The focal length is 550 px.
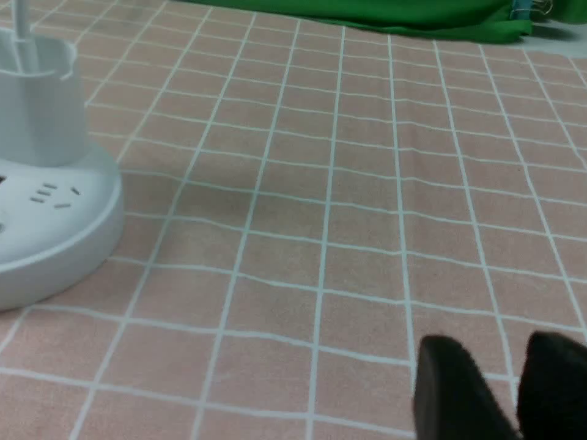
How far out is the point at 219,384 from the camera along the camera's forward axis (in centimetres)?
24.3

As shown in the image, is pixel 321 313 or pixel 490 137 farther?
pixel 490 137

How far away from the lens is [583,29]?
61.6 cm

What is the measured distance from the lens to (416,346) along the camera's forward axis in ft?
0.894

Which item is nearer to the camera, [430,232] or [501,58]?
[430,232]

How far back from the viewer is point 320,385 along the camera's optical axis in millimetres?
250

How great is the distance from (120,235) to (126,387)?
94mm

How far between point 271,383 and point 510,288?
14.8 centimetres

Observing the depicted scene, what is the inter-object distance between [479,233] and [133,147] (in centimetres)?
22.8

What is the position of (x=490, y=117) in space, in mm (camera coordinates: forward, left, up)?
(448, -157, 82)

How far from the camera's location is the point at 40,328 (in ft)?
0.834

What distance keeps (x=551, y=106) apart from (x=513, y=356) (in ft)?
0.921

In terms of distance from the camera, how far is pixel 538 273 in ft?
1.052

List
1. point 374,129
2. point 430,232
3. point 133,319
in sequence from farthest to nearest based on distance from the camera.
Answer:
point 374,129 > point 430,232 > point 133,319

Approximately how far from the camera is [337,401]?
0.802 feet

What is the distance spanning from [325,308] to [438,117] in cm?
22.5

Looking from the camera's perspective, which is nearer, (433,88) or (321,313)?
(321,313)

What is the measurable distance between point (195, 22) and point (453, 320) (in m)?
0.378

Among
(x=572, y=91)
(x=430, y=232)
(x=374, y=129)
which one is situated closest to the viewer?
(x=430, y=232)

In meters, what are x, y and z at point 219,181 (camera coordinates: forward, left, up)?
(0.351, 0.047, 0.025)

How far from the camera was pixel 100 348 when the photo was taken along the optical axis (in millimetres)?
250

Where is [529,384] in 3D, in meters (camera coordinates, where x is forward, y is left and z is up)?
(0.124, -0.052, -0.036)

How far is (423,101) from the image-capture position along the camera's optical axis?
0.457m
